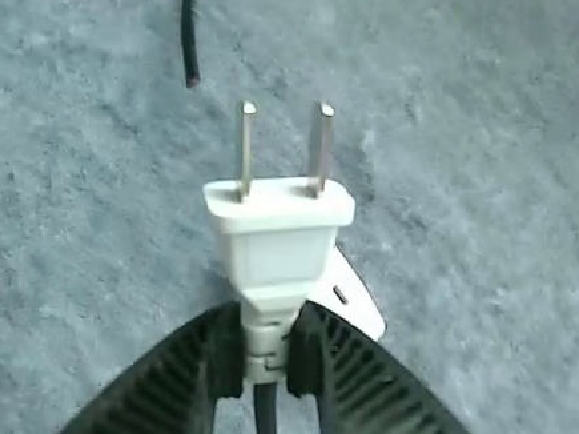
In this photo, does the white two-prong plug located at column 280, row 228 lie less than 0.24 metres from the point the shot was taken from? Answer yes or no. Yes.
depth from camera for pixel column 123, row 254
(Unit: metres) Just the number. 0.21
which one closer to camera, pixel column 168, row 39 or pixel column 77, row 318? pixel column 77, row 318
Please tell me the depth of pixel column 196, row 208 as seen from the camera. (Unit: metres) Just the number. 0.22
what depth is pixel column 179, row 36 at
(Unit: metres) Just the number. 0.24
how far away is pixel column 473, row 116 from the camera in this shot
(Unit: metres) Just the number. 0.25
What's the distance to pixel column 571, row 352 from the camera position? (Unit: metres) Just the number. 0.22
